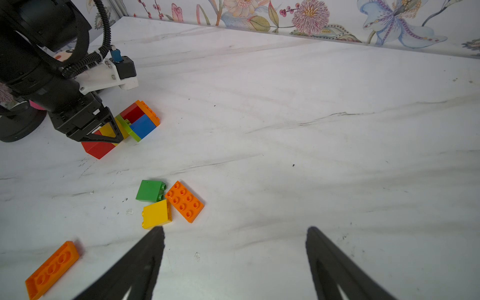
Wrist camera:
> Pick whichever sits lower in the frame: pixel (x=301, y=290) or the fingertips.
pixel (x=301, y=290)
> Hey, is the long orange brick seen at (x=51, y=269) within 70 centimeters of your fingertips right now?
yes
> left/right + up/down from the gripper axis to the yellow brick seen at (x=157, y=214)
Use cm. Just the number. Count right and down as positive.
-12.4, 12.3
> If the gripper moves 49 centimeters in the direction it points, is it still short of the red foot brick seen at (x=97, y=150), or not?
no
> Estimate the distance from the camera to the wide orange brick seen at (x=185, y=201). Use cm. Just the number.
27.5
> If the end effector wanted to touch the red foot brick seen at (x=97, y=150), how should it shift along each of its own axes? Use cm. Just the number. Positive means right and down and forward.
-27.5, 7.2, 22.8
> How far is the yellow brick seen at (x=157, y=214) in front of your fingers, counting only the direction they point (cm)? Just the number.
12.7
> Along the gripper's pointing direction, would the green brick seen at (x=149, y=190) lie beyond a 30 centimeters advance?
no
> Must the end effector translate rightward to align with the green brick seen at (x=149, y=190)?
no
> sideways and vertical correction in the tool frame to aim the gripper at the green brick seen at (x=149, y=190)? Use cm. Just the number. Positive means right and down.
-14.6, 10.6
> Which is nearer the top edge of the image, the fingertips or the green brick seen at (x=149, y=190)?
the green brick seen at (x=149, y=190)
